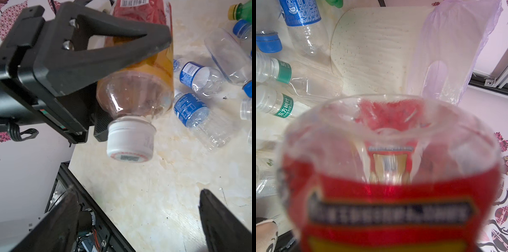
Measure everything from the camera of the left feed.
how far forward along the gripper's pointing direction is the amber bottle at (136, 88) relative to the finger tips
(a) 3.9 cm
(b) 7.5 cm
(a)
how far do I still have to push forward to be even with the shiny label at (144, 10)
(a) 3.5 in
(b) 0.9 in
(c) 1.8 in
(a)
